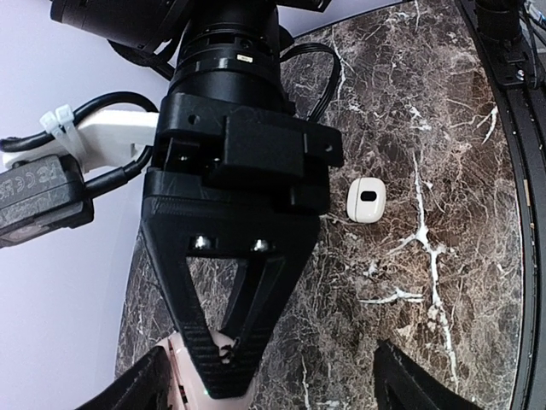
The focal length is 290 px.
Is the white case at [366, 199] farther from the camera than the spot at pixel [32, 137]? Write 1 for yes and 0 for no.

1

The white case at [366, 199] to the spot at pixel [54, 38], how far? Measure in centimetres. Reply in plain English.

Straight-line distance, the white case at [366, 199] to the spot at pixel [54, 38]: 76.7 centimetres.

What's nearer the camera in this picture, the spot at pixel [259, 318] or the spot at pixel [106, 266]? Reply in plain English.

Between the spot at pixel [259, 318] and the spot at pixel [106, 266], the one that comes first in depth is the spot at pixel [259, 318].

